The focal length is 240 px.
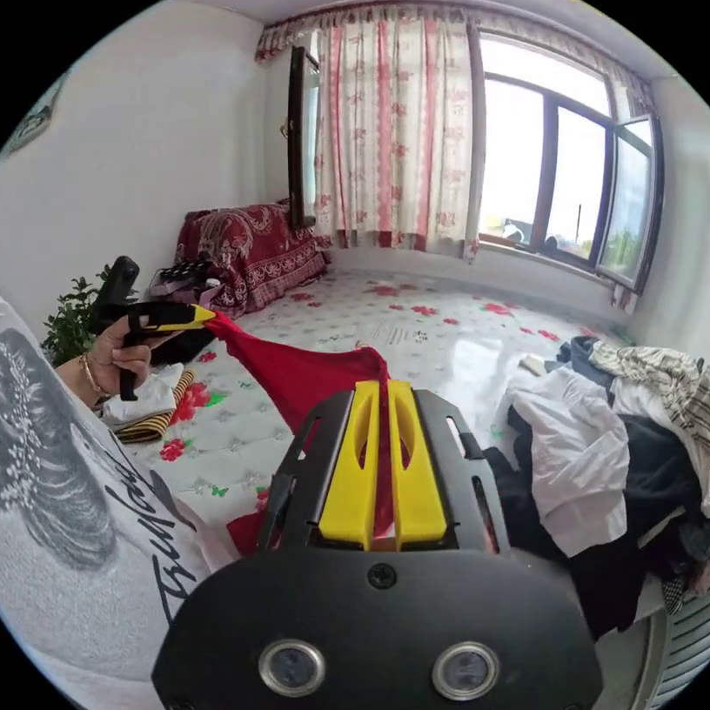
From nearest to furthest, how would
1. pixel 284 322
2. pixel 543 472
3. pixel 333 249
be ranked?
1. pixel 543 472
2. pixel 284 322
3. pixel 333 249

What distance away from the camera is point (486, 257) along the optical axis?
154.6cm

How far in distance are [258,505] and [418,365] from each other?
0.632m

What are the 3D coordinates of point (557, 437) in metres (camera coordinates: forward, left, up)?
(0.335, -0.372, -0.140)

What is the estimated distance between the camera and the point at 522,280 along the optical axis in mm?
1520

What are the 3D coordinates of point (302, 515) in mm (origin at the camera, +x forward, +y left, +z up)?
(58, 16, -44)

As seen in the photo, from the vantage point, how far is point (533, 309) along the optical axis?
4.684ft

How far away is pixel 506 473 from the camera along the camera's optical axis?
1.332 ft

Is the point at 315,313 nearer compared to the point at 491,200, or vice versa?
the point at 315,313

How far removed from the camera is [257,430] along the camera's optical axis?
563 millimetres

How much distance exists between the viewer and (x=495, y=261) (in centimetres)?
153.8

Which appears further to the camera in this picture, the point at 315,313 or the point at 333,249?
the point at 333,249

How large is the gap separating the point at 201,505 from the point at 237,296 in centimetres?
106.3

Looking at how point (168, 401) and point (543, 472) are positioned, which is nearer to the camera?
point (543, 472)

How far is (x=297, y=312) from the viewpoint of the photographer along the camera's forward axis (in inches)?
48.29

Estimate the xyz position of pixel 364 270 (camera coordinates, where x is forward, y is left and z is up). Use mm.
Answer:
(1897, -66, 675)

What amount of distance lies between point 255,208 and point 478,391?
1.532m

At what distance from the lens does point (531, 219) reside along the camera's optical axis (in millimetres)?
1489

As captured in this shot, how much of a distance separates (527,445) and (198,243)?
68.37 inches

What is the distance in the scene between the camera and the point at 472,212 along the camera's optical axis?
4.447ft

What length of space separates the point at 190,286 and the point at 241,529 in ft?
3.877

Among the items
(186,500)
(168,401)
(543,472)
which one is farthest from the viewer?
(168,401)

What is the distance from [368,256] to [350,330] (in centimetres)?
102.7
